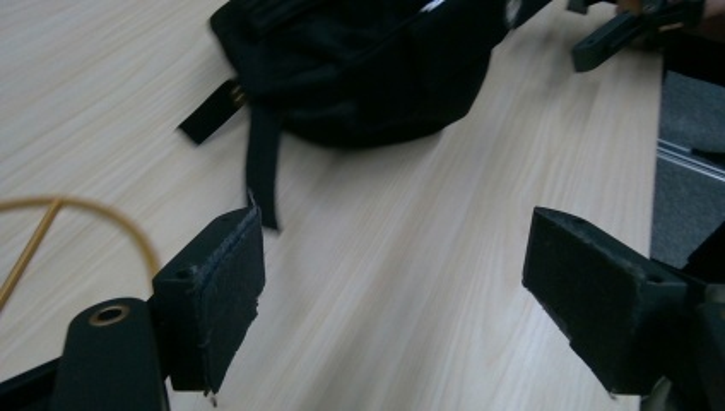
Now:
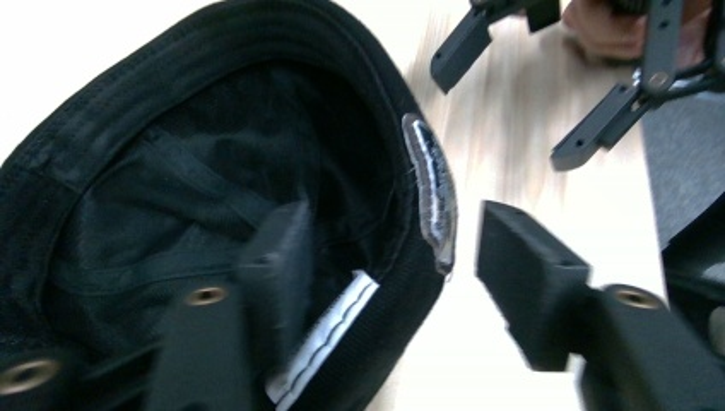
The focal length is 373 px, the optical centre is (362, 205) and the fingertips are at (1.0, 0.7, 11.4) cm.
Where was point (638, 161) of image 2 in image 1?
[653, 110]
